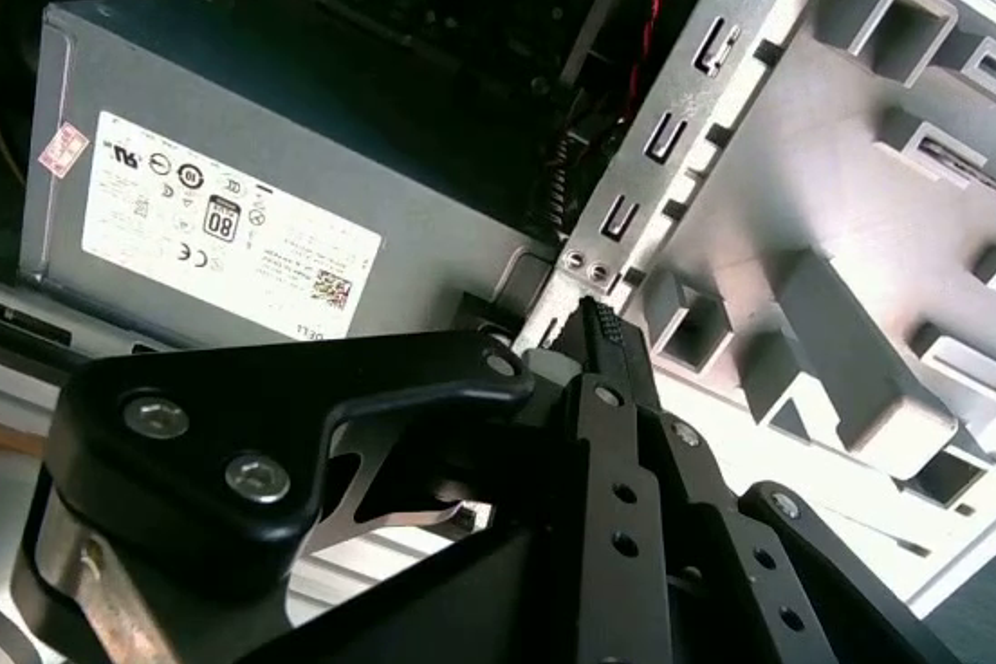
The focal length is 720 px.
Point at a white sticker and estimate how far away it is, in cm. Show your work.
Pixel: (179, 217)
Endpoints: (90, 179), (359, 294)
Span in the image = √((359 - 90)² + (294 - 179)²) = 293 px
Physical span ≈ 7.7 cm
Distance from the camera = focal length × physical span / span in the image = 720 × 7.7 / 293 = 18.9 cm
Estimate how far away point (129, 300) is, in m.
0.210
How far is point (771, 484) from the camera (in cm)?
12.3
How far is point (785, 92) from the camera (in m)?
0.315
